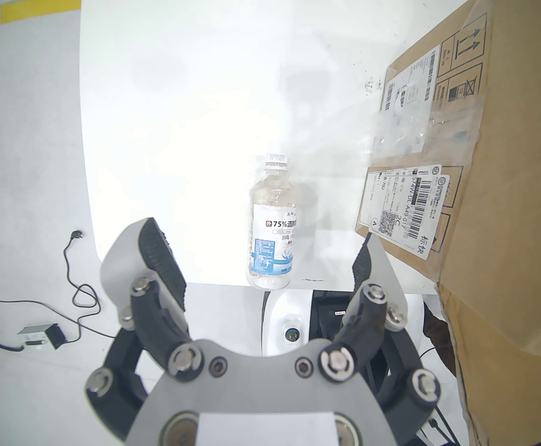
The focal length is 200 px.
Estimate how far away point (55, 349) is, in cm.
102.5
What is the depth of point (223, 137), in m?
0.284
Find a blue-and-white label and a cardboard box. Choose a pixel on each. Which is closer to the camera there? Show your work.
Blue-and-white label: at (273, 232), depth: about 24.8 cm
Cardboard box: at (470, 87), depth: about 13.0 cm
Compare the depths: 13.0 < 24.8
Closer to the camera: cardboard box
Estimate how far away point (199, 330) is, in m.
1.049
